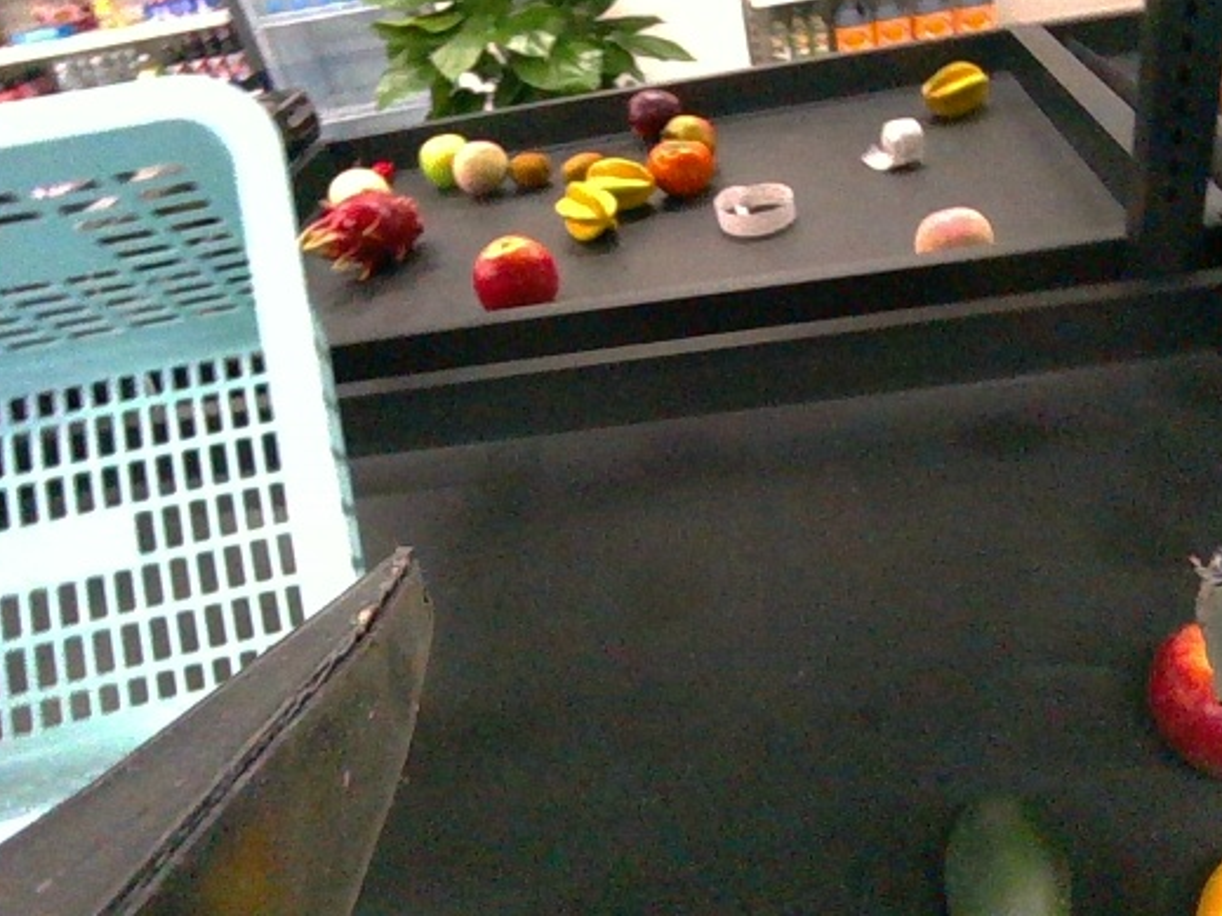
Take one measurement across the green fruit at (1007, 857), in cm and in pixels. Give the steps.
Physical size ≈ 5.4 cm
Endpoints: (945, 857), (1063, 857)
Size in the image = 1063 - 945 = 118 px
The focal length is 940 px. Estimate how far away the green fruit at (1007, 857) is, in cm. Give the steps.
Distance from the camera = focal length * physical size / size in the image = 940 * 5.4 / 118 = 43.0 cm
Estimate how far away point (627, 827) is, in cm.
52.6
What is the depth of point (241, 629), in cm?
47.7
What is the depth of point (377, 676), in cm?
8.3
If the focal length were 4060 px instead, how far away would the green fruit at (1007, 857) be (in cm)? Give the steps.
Distance from the camera = focal length * physical size / size in the image = 4060 * 5.4 / 118 = 185.8 cm
